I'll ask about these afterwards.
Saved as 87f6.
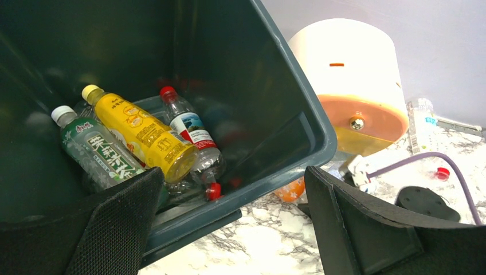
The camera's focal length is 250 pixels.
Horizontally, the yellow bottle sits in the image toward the left.
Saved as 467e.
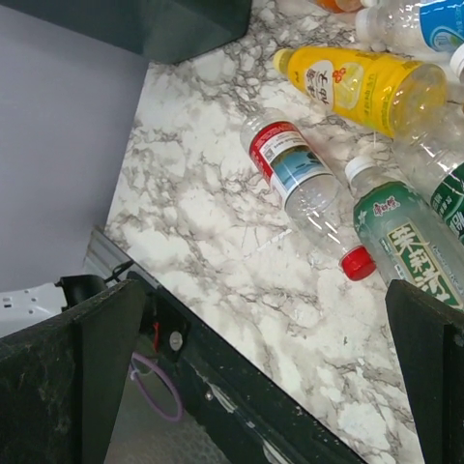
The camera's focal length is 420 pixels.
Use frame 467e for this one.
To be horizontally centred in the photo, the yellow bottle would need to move left.
